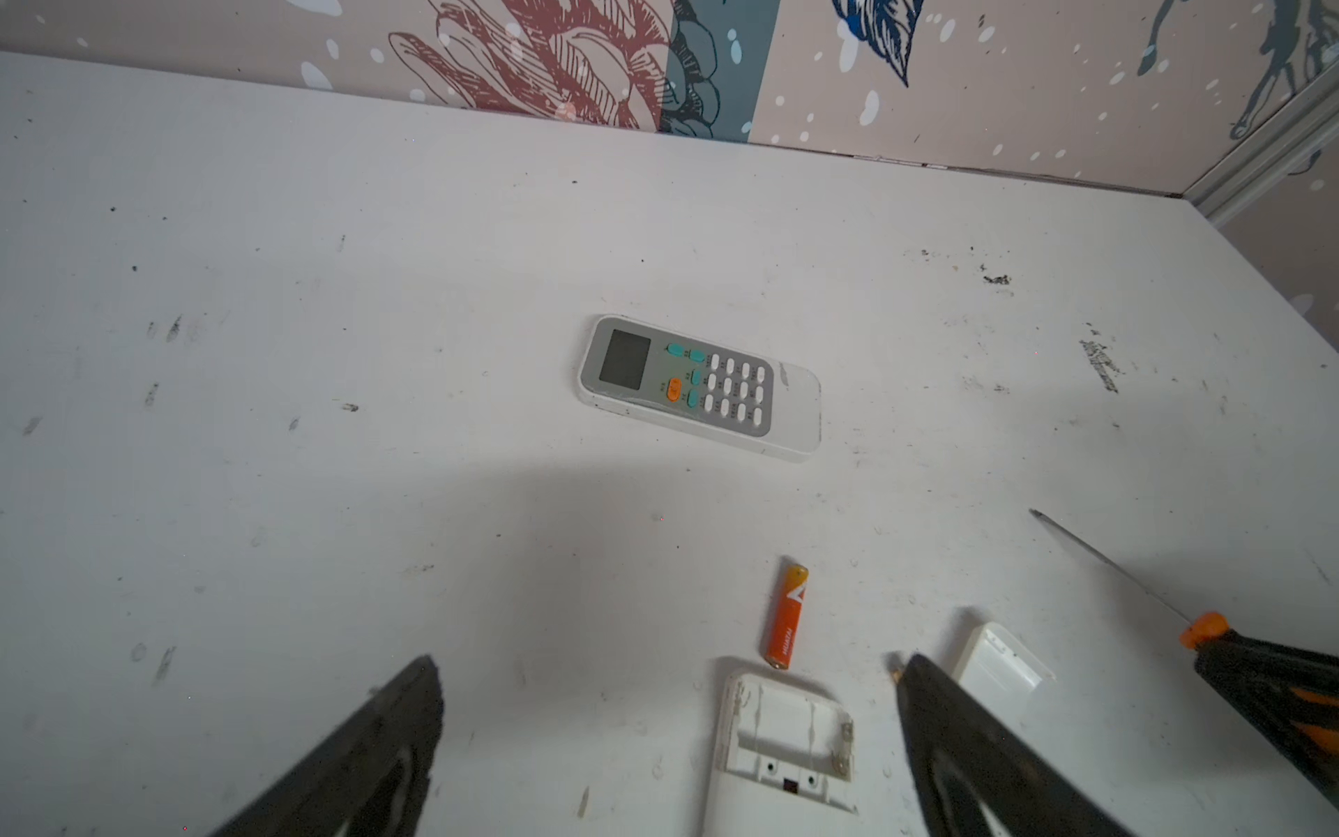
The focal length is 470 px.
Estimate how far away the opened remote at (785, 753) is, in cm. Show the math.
True size ≈ 5.7 cm
Edges: (713, 753), (853, 753)
Apparent size = 853 - 713 = 140 px
Distance from the camera = focal length × true size / apparent size = 470 × 5.7 / 140 = 19.1 cm
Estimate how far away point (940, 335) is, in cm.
33.6
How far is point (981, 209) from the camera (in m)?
0.43
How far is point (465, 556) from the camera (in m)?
0.21
